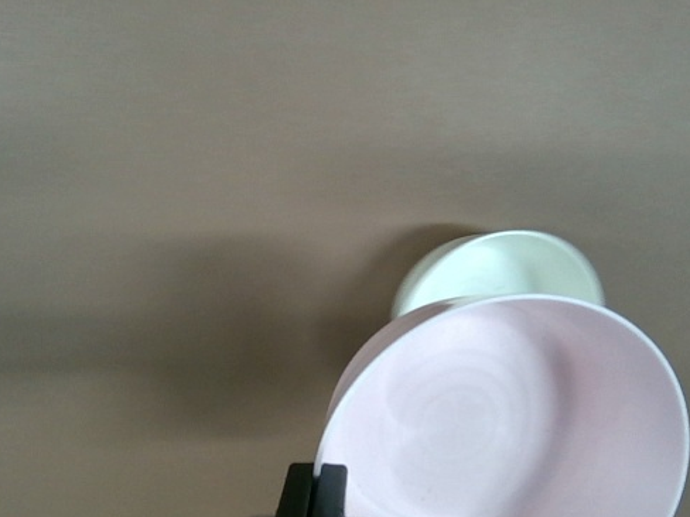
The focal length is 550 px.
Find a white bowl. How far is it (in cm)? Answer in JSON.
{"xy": [513, 428], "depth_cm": 20.8}
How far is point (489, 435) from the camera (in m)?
0.21
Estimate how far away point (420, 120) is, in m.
0.29
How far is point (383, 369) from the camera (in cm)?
19.6
